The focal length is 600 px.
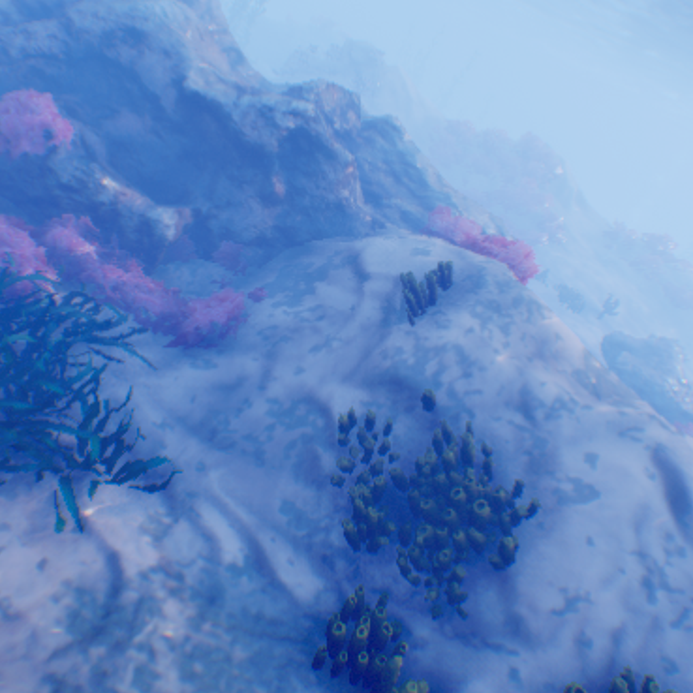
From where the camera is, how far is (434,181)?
1450cm

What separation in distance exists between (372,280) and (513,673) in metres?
5.85

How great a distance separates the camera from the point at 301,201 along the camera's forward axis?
11952mm

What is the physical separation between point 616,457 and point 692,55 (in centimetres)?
3704

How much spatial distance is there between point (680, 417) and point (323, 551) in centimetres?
1235

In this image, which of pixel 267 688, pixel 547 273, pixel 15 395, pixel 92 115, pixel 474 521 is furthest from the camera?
pixel 547 273

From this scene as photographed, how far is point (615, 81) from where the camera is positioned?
68.6m

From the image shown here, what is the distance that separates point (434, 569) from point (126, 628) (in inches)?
130

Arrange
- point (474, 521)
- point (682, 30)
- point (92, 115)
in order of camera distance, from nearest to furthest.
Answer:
point (474, 521) → point (92, 115) → point (682, 30)

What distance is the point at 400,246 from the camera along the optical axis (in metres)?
10.7

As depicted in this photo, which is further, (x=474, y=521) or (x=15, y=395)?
(x=15, y=395)

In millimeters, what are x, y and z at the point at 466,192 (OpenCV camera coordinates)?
(5766, -7510, 27969)

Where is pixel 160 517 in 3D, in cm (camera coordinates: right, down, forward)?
(-215, 190, 735)

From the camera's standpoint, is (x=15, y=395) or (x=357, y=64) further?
(x=357, y=64)

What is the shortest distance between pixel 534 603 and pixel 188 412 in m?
5.15

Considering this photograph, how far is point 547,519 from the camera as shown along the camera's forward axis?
752 centimetres

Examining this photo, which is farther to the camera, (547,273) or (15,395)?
(547,273)

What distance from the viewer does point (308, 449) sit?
28.1ft

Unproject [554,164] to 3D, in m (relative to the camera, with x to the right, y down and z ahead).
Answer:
(10.81, -9.56, 29.97)

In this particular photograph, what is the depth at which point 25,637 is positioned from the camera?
219 inches

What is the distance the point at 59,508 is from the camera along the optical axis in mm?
6841

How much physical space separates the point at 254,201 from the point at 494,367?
5.72 metres

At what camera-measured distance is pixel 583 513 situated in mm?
7448
